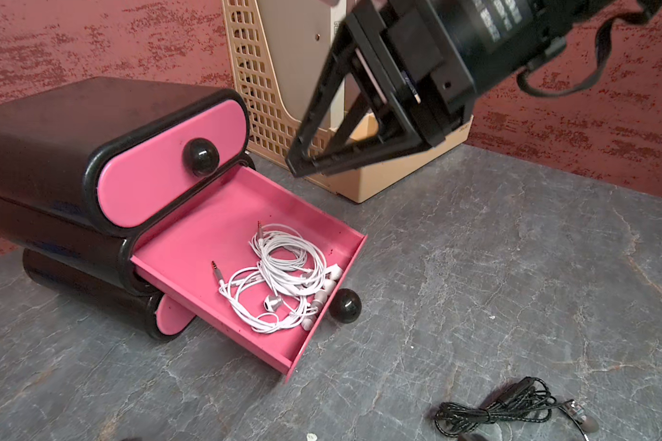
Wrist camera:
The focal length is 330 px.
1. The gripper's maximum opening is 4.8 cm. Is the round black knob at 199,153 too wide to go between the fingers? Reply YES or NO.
NO.
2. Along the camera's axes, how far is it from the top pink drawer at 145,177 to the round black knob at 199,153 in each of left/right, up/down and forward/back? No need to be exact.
4 cm right, 2 cm up, 2 cm forward.
